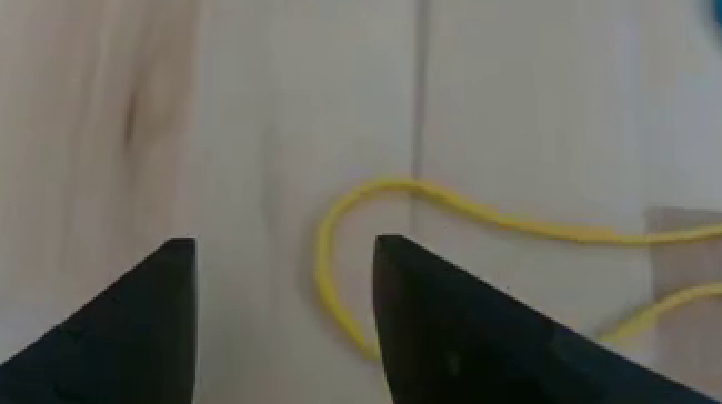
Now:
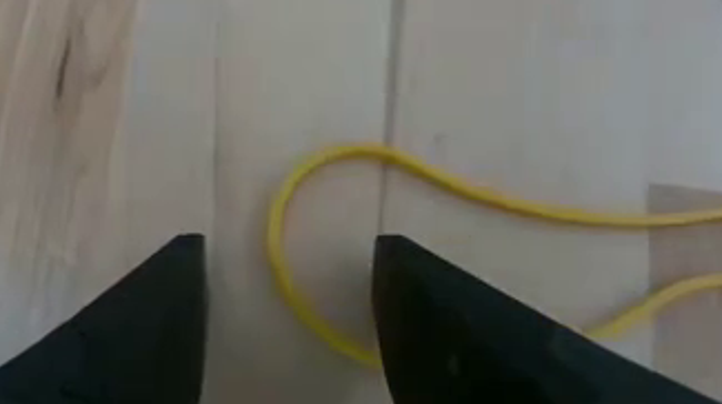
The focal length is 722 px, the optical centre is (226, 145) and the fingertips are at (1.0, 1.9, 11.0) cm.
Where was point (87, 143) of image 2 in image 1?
[155, 184]
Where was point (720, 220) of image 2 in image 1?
[714, 237]
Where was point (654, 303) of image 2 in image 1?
[654, 311]
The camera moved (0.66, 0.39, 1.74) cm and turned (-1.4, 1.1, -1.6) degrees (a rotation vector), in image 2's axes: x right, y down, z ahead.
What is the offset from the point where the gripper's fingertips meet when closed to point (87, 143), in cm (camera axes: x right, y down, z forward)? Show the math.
In image 1: (155, 184)
Lens distortion: small
Without the rotation = (155, 184) rotated by (1.4, -1.1, 1.6) degrees = (140, 164)
Disparity in x = 140 - 87 = 53 px
Pixels from centre = 140 - 226 = -86 px
Depth = (focal length * move right - pixels from centre * move ahead) / disparity = (722 * 0.66 - (-86) * 1.74) / 53 = (476.52 - (-149.64)) / 53 = 626.16 / 53 = 11.8 cm
Right of the camera = (x - centre x) * depth / focal length = (87 - 226) * 11.8 / 722 = -2.3 cm
Down from the camera = (y - centre y) * depth / focal length = (143 - 145) * 11.8 / 722 = 0.0 cm
From the fingertips = (right, down, depth) - fingertips = (-2.3, 0.0, 11.8) - (1.0, 1.9, 11.0) = (-3.3, -1.9, 0.8) cm
Between the fingers? maybe
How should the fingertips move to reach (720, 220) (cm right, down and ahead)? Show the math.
In image 1: (714, 237)
Lens distortion: small
Without the rotation = (714, 237) rotated by (1.4, -1.1, 1.6) degrees = (690, 231)
Disparity in x = 690 - 720 = -30 px
Pixels from centre = 690 - 226 = 464 px
Depth = (focal length * move right - pixels from centre * move ahead) / disparity = (722 * 0.66 - 464 * 1.74) / (-30) = (476.52 - 807.36) / (-30) = -330.84 / (-30) = 11.0 cm
Right of the camera = (x - centre x) * depth / focal length = (720 - 226) * 11.0 / 722 = 7.5 cm
Down from the camera = (y - centre y) * depth / focal length = (220 - 145) * 11.0 / 722 = 1.1 cm
From the fingertips = (right, down, depth) - fingertips = (7.5, 1.1, 11.0) - (1.0, 1.9, 11.0) = (6.5, -0.8, 0.0) cm
Between the fingers? no
